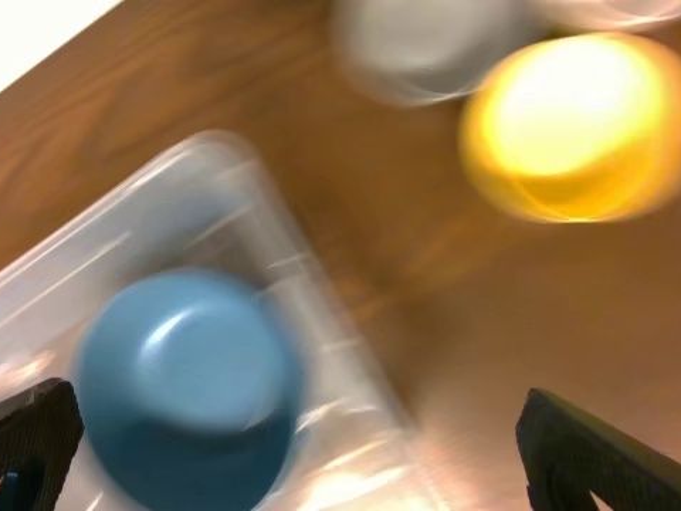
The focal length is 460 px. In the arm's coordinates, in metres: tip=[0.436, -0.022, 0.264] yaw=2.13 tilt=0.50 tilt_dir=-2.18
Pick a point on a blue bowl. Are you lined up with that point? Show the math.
Blue bowl: at (190, 368)
Going straight down, the gripper lands at: (367, 309)
Error right in the image ≈ -0.140 m
Error up in the image ≈ -0.050 m
Image right, in the arm's axes = (cos(yaw), sin(yaw)) = (cos(2.13), sin(2.13)) = (-0.531, 0.848)
Image up, in the arm's axes = (-sin(yaw), cos(yaw)) = (-0.848, -0.531)
Move = error right · image right + error up · image up = -0.140 · (-0.531, 0.848) + (-0.050) · (-0.848, -0.531) = (0.117, -0.092) m
Goal = tip + move = (0.436, -0.022) + (0.117, -0.092) = (0.553, -0.114) m
Distance to move = √(0.117² + (-0.092)²) = 0.149 m
Lined up (within 0.02 m)? 0.149 ≥ 0.02, so no
